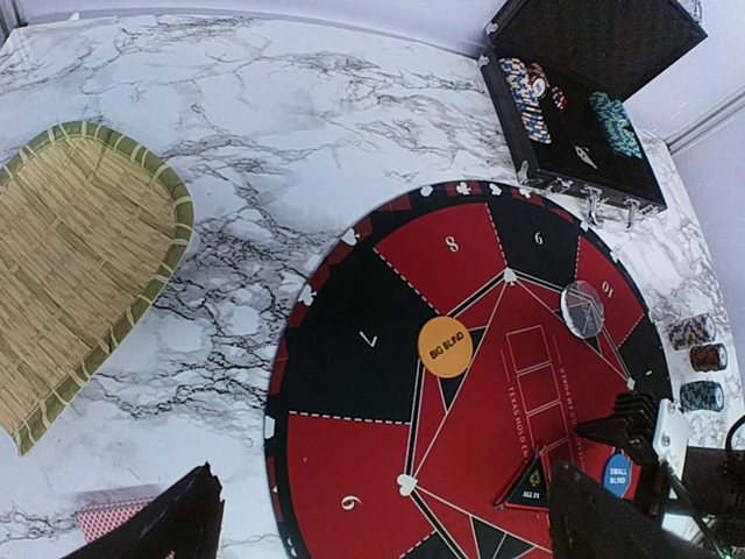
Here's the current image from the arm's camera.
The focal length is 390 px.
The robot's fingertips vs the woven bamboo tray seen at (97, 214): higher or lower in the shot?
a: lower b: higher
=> a
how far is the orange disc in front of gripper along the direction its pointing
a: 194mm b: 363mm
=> a
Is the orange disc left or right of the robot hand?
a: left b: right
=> b
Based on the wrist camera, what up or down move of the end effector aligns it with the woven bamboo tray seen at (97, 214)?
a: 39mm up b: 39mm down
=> a
